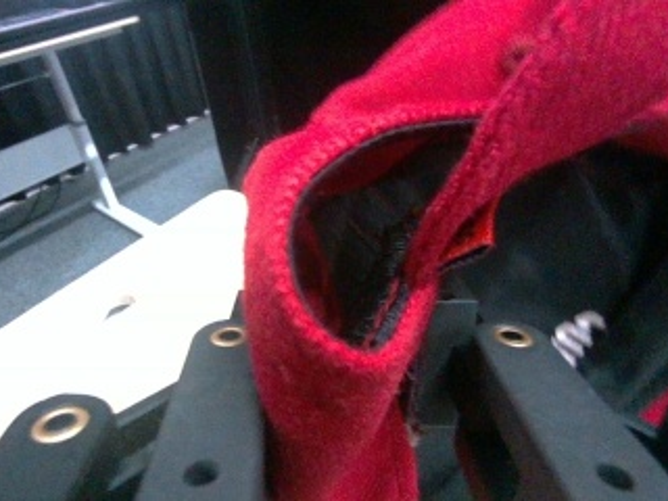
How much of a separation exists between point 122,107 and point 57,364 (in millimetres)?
2089

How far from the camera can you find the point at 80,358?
42.5 cm

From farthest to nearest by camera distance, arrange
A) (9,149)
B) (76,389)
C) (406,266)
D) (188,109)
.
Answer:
(188,109)
(9,149)
(76,389)
(406,266)

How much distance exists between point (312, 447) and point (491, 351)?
3.3cm

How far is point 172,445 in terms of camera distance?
53 millimetres

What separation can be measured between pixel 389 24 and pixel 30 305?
1407 millimetres

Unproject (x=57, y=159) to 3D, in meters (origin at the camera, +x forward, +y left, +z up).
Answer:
(1.592, 1.018, 0.334)

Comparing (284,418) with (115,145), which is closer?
(284,418)

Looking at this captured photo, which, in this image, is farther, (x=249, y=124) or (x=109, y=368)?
(x=249, y=124)

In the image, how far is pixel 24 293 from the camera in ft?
4.764

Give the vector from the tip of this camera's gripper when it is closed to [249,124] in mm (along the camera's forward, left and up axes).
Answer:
(1443, 297, 446)

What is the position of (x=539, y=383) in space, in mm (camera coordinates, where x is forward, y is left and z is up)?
(67, -29, -19)

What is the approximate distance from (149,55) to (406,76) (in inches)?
98.54

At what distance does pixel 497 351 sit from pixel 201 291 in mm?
454

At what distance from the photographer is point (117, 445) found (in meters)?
0.062

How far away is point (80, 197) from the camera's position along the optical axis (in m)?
1.961

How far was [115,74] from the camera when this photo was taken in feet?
6.870

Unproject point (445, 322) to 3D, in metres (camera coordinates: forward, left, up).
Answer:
(0.080, -0.019, -0.012)

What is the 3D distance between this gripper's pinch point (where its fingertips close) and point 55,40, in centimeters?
117.3

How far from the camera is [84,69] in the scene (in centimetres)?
197.6

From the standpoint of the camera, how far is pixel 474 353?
0.079 metres

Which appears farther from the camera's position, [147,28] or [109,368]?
[147,28]

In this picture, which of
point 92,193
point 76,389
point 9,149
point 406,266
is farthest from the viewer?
point 92,193

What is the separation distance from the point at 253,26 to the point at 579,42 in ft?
4.741

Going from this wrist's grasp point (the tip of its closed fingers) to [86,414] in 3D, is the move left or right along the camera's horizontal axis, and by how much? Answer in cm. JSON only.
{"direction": "left", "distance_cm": 3.5}

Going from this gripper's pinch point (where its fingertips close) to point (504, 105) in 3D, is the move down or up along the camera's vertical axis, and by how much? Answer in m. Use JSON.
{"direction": "up", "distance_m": 0.032}

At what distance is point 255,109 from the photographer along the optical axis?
1.495 m
